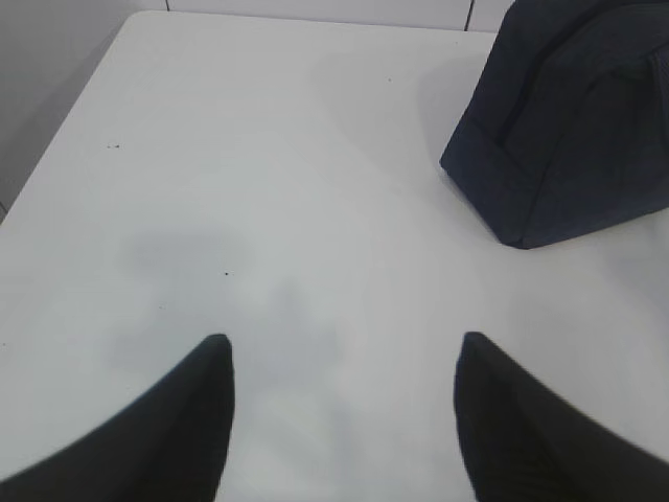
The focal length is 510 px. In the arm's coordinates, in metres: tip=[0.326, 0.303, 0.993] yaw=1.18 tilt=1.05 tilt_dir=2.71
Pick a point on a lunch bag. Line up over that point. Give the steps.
Lunch bag: pixel (570, 127)
Going straight down, the gripper lands: below the image
Offset right in the image: about 0.169 m
Offset up in the image: about 0.241 m
Image right, in the arm's axes = (cos(yaw), sin(yaw)) = (cos(1.18), sin(1.18)) = (0.381, 0.925)
Image up, in the arm's axes = (-sin(yaw), cos(yaw)) = (-0.925, 0.381)
Move = offset right * image right + offset up * image up = 0.169 * (0.381, 0.925) + 0.241 * (-0.925, 0.381) = (-0.159, 0.248) m
New position = tip + move = (0.326, 0.303) + (-0.159, 0.248) = (0.167, 0.551) m
Distance to move = sqrt((-0.159)^2 + 0.248^2) = 0.295 m
Already lined up (within 0.02 m)? 0.295 >= 0.02, so no
